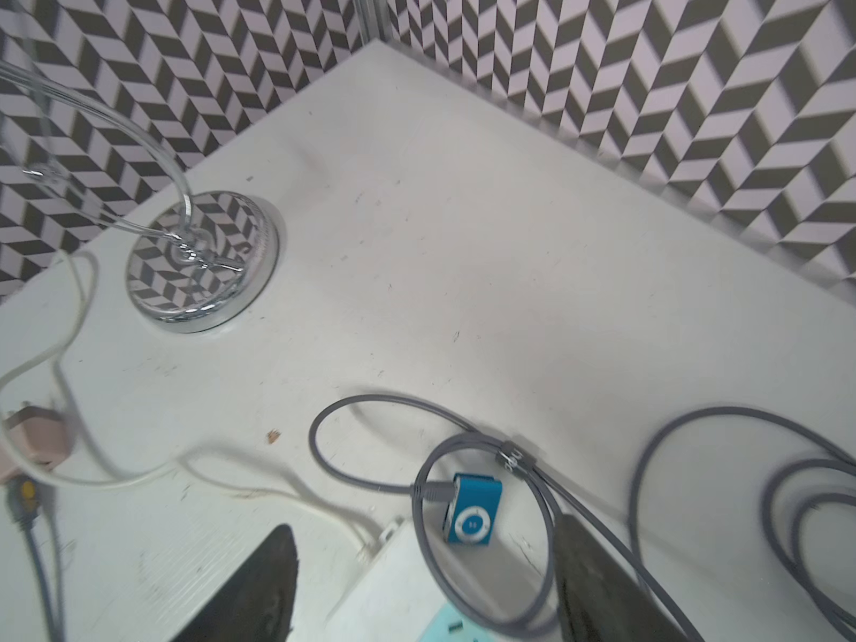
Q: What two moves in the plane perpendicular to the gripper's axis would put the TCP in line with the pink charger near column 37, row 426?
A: Left: 29.9 cm, down: 10.4 cm
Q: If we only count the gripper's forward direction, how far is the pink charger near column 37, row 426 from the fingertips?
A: Around 16.4 cm
